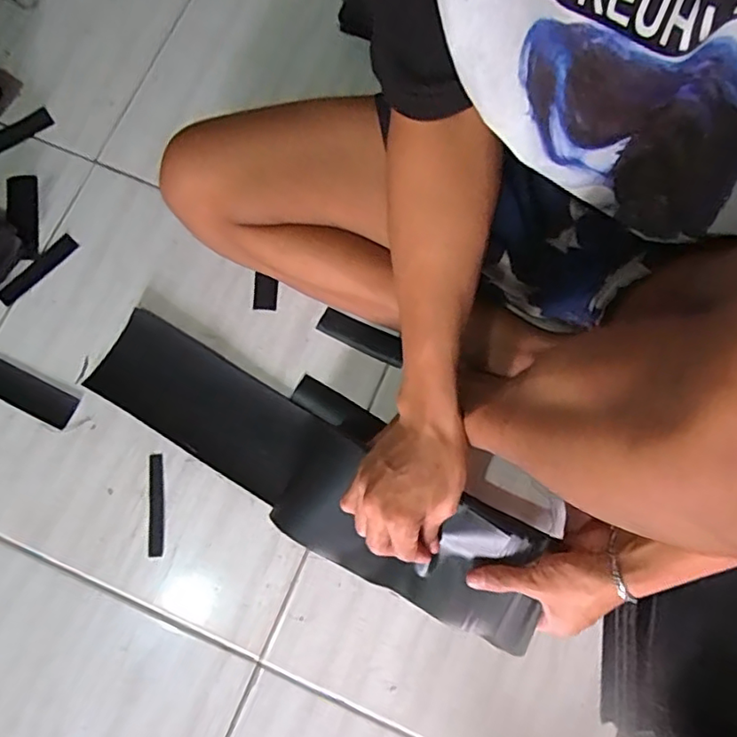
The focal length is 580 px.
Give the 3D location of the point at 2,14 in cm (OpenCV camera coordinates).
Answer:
(-43.7, -42.2, 68.8)

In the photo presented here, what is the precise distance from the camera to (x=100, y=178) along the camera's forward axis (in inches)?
25.52

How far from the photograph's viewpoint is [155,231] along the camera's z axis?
2.081 feet

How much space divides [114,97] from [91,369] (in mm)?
327

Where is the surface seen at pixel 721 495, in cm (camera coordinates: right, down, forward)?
(10.2, 3.7, 16.6)

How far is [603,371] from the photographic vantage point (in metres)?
0.252

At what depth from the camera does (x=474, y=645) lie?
55.0cm

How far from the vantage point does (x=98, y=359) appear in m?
0.605

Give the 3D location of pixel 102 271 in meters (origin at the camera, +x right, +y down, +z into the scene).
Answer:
(-0.288, -0.105, 0.623)

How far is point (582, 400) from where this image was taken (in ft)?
0.850

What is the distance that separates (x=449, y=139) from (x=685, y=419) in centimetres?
27.9

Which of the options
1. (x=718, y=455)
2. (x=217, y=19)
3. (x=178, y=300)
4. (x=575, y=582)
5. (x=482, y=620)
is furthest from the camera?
(x=217, y=19)

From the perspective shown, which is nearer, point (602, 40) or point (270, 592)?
point (602, 40)

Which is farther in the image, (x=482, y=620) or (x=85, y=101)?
(x=85, y=101)

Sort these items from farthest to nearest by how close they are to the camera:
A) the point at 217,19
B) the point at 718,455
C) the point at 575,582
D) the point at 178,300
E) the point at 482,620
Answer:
the point at 217,19 > the point at 178,300 > the point at 482,620 > the point at 575,582 > the point at 718,455

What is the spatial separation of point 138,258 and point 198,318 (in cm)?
9.4

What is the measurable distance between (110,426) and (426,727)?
0.424m

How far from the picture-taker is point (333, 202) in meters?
0.528

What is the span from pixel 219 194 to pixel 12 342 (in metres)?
0.290

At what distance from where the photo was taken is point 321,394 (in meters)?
0.600

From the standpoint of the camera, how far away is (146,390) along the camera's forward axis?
602 millimetres

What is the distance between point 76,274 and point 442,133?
43.7cm

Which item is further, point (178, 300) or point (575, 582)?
point (178, 300)
